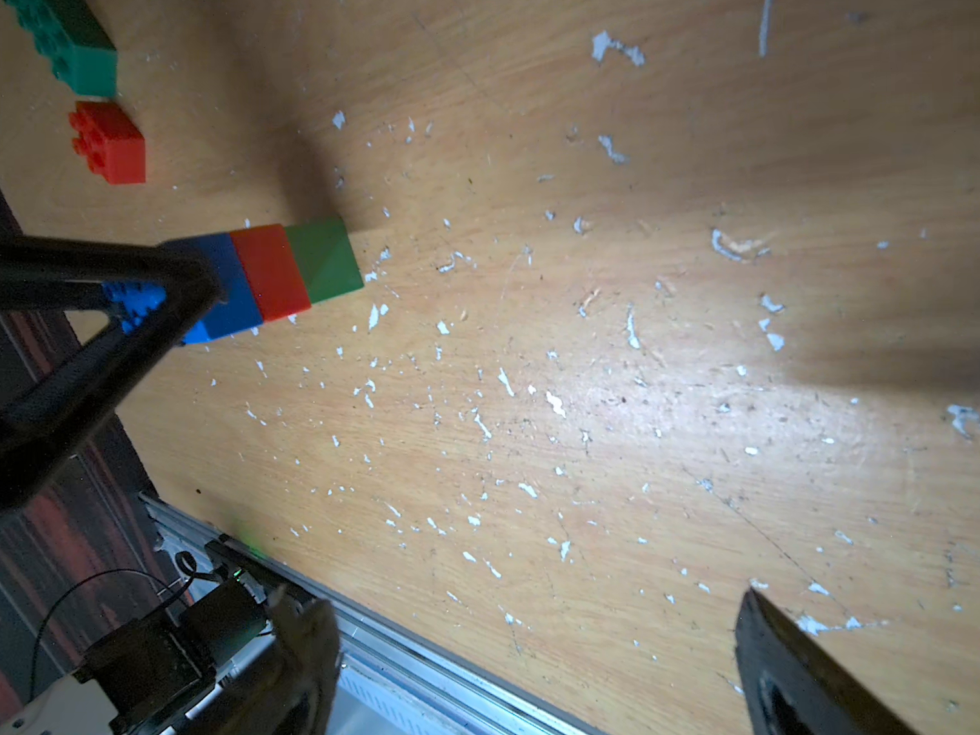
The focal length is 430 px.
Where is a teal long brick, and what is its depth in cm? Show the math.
Pixel: (70, 40)
Edges: (40, 54), (94, 17)
Apparent size = √((94 − 40)² + (54 − 17)²) = 65 px
Actual size ≈ 3.7 cm
Depth = focal length × actual size / apparent size = 430 × 3.7 / 65 = 24.5 cm
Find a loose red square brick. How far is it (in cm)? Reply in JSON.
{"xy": [108, 142], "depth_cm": 25.8}
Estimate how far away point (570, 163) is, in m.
0.14
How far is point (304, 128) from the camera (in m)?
0.19
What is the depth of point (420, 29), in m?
0.15
